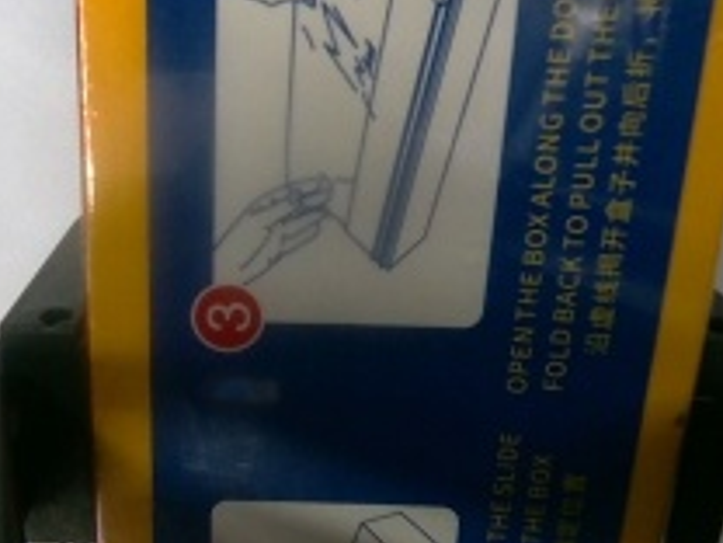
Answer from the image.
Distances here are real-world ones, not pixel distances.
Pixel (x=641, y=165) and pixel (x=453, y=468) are 3 cm apart.
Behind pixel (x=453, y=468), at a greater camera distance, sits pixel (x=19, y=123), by 6 cm.
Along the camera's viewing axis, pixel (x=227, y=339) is 7 cm out.
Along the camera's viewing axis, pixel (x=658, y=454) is 7 cm out.
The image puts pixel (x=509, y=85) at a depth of 6 cm.
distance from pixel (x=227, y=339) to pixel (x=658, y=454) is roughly 4 cm
